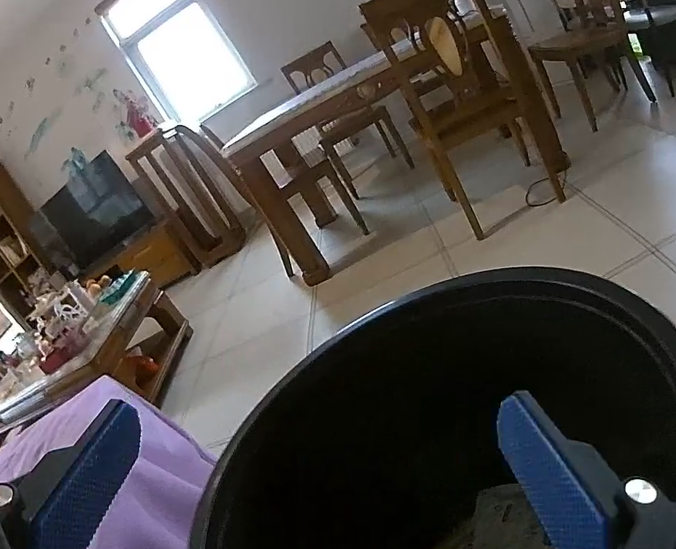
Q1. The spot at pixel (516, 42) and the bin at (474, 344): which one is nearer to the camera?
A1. the bin at (474, 344)

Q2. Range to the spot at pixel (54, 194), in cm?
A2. 341.8 cm

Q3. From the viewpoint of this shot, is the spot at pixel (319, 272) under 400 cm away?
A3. yep

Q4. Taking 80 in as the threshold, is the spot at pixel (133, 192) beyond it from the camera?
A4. yep

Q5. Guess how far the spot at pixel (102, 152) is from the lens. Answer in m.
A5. 3.073 m

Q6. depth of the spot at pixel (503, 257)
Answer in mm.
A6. 1487 mm

